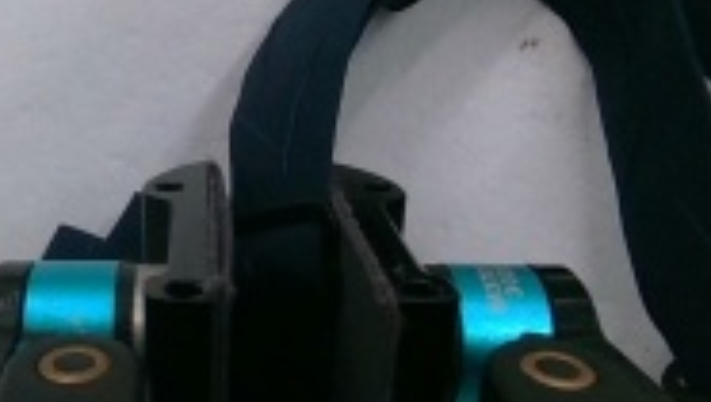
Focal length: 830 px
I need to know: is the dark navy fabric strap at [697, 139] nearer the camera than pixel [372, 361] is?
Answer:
No
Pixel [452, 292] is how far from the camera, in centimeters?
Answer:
7.9 centimeters
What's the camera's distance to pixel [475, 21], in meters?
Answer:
0.134 meters
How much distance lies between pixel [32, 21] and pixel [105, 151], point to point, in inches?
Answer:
1.0 inches
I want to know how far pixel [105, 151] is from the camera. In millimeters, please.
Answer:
122 millimeters
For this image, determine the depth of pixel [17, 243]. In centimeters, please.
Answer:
11.7 centimeters
